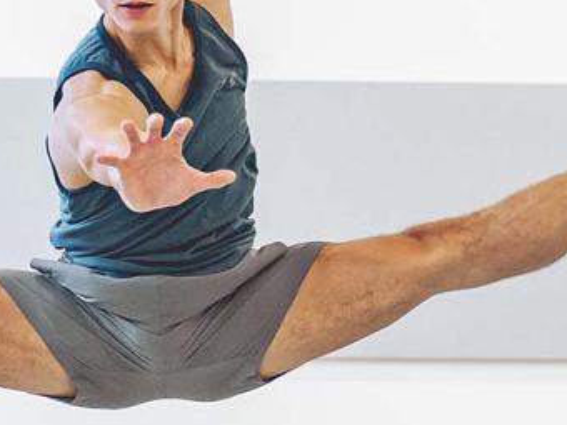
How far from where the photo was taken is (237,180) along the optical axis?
9.62ft

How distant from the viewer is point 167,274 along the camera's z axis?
2912 millimetres

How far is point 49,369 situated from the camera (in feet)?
9.57

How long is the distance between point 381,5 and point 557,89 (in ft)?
1.93

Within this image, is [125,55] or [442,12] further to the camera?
[442,12]

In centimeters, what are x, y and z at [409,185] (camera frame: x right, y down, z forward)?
(37, -8, 521)

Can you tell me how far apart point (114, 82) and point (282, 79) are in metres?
2.50

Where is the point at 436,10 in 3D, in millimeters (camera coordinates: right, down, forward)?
(459, -612, 5260)

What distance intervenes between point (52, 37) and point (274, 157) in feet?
2.50

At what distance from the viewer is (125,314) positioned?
2.88 meters

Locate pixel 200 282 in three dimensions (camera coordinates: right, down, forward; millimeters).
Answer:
(-139, 117, 2896)

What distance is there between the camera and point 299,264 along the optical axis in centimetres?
299

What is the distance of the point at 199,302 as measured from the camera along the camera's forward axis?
289 cm

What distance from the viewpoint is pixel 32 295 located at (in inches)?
115

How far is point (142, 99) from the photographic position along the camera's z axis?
2764mm

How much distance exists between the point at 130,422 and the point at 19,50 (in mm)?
1168

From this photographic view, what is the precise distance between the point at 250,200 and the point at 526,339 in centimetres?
234

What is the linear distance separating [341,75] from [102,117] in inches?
107

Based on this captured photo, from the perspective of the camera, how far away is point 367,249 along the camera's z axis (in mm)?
3002
